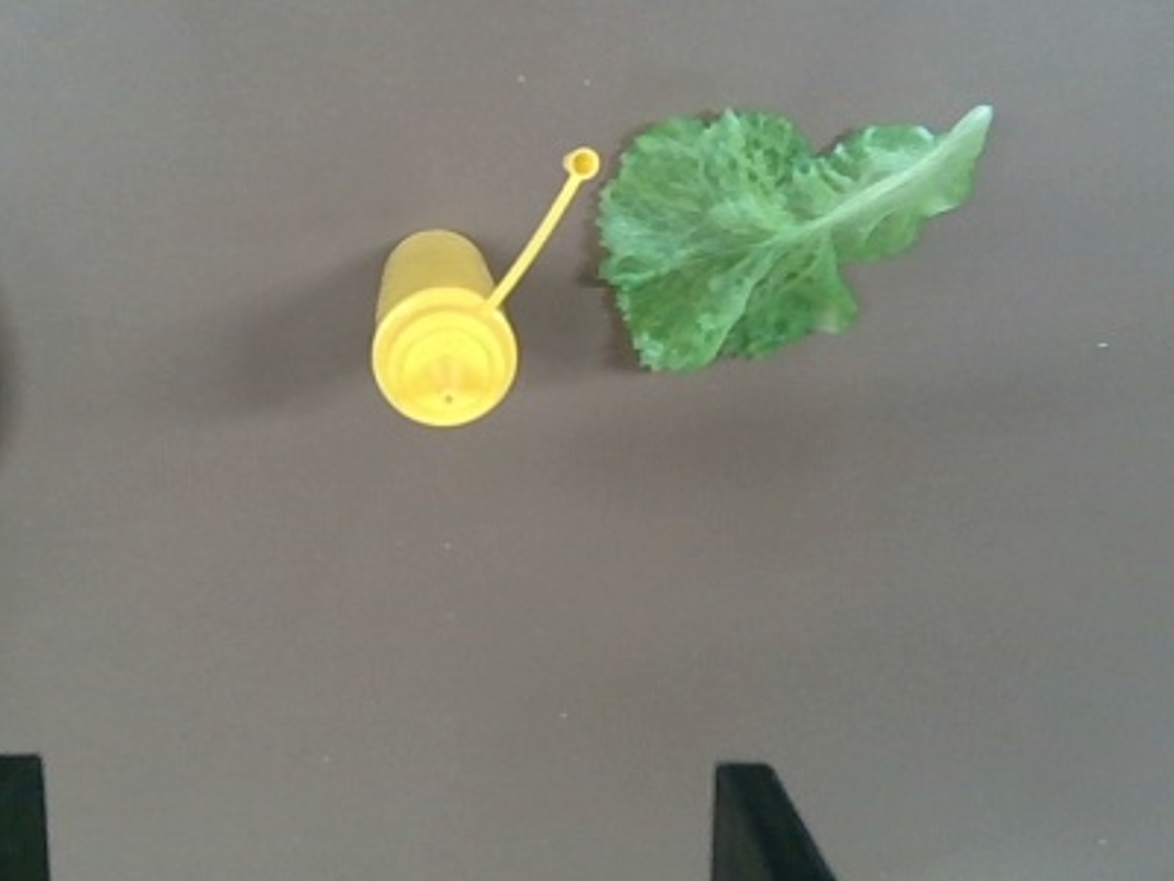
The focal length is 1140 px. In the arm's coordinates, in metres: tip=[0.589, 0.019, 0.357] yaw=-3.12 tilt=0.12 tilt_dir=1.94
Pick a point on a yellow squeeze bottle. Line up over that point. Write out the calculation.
Yellow squeeze bottle: pixel (441, 339)
Where the gripper would land: (397, 409)
Gap right in the picture: about 0.015 m
Gap up in the picture: about 0.024 m
Picture right, in the arm's axes = (cos(yaw), sin(yaw)) = (cos(-3.12), sin(-3.12)) = (-1.000, -0.022)
Picture up, in the arm's axes = (-sin(yaw), cos(yaw)) = (0.022, -1.000)
Move = gap right * picture right + gap up * picture up = 0.015 * (-1.000, -0.022) + 0.024 * (0.022, -1.000) = (-0.014, -0.024) m
Target = tip + move = (0.589, 0.019) + (-0.014, -0.024) = (0.575, -0.005) m
Length of the move = sqrt((-0.014)^2 + (-0.024)^2) = 0.028 m
Lined up before the move (within 0.02 m)? 0.028 >= 0.02, so no
